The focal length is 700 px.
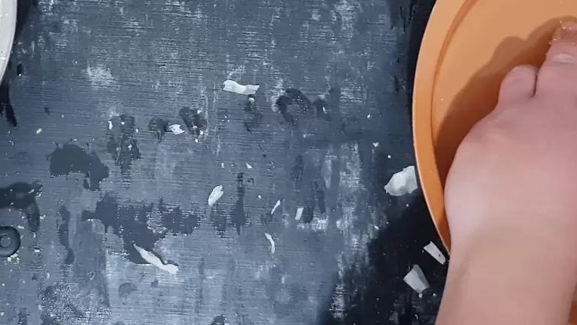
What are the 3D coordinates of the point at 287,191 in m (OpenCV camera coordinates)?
(0.00, 0.03, 0.70)

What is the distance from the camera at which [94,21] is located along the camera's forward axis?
2.20 ft

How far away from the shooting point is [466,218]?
64cm

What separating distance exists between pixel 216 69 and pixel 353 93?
14 centimetres

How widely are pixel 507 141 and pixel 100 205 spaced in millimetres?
381

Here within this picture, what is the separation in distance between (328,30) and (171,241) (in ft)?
0.85

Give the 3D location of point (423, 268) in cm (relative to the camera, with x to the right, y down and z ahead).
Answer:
(13, 10, 73)

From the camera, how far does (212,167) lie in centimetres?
69

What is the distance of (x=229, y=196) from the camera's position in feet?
2.28

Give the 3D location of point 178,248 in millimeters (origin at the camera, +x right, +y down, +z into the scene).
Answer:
(-108, 83, 687)

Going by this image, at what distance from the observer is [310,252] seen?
71 centimetres

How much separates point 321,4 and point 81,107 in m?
0.26

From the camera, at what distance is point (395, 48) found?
71cm

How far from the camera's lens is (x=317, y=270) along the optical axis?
709mm

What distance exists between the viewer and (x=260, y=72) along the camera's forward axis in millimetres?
694

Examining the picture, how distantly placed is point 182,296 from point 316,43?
0.92 feet

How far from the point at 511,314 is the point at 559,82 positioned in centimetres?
21

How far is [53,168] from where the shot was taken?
67 cm
